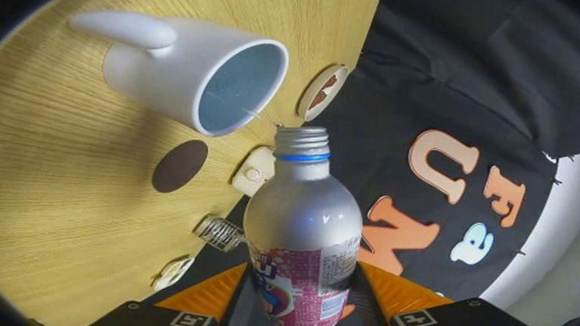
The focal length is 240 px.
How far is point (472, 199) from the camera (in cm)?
62.0
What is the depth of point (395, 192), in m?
0.652
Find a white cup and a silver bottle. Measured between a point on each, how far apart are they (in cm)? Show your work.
White cup: at (200, 74), depth ~ 9.9 cm
Silver bottle: at (302, 221), depth ~ 10.6 cm
Difference across the image ~ 9.1 cm
Depth difference = 10.6 - 9.9 = 0.7 cm
Total distance = sqrt(difference across the image**2 + depth difference**2) = sqrt(9.1**2 + 0.7**2) = 9.1 cm
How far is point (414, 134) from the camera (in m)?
0.658
